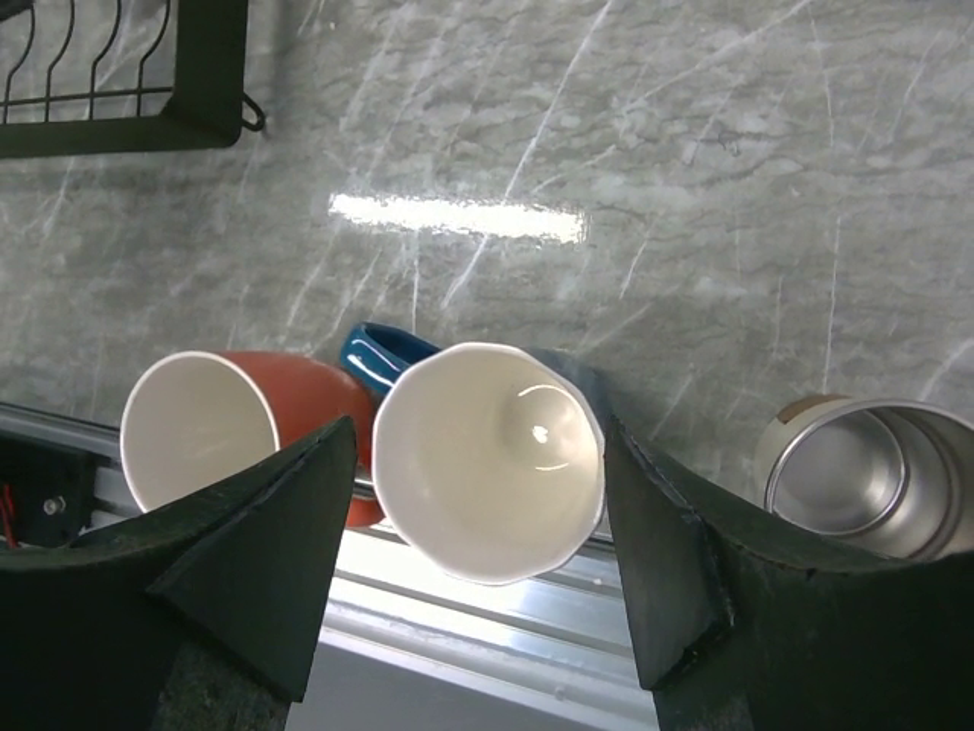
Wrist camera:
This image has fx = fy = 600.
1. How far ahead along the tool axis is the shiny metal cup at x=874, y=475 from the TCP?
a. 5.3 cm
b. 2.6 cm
a
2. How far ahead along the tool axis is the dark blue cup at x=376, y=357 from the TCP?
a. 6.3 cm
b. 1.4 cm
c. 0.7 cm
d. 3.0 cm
a
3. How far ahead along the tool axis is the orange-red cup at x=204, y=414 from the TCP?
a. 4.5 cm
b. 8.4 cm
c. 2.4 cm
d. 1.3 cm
b
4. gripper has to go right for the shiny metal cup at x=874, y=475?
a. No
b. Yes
b
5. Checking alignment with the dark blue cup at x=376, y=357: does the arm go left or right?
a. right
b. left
b
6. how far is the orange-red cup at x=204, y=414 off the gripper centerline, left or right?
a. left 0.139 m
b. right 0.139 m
a
